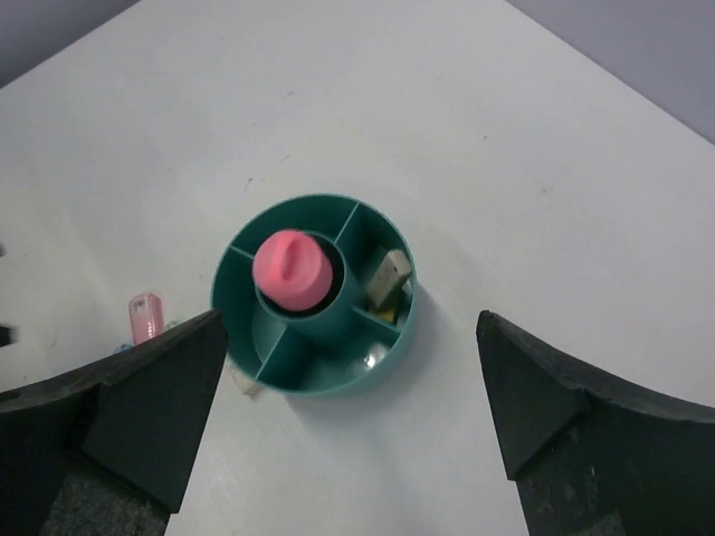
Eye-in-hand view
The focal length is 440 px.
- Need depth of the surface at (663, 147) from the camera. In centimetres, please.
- 40.1 cm
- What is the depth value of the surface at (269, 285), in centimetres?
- 24.7 cm
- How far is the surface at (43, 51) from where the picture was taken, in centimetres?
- 62.0 cm
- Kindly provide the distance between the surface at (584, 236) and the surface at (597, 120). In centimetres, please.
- 12.6 cm
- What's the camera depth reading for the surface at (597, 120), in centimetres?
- 42.1 cm
